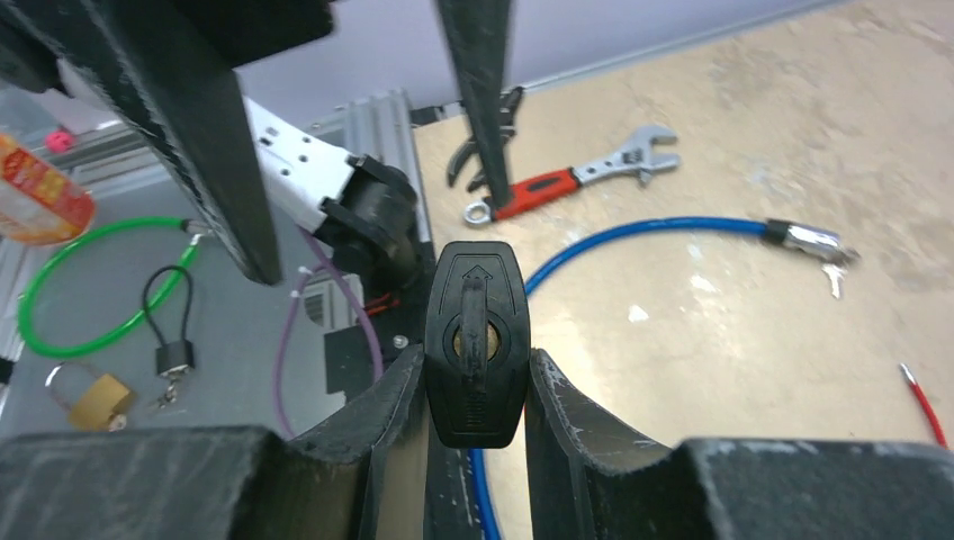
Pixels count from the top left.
Input: For an observer way out past the key at [833, 270] and the black padlock, facing the camera, which would be the background object, the key at [833, 270] or the black padlock?
Output: the black padlock
Input: Exchanging the black padlock with the key at [833, 270], does the key at [833, 270] travel toward the image's left or right side?
Output: left
Input: Adding atmospheric haze in post, where far objects fade toward gray, which of the key at [833, 270] or the black padlock would keep more of its original color?
Output: the black padlock
Input: If this image had been mistakenly mirrored left-to-right, on which side of the key at [833, 270] would the black padlock appear, right or left?
Output: right
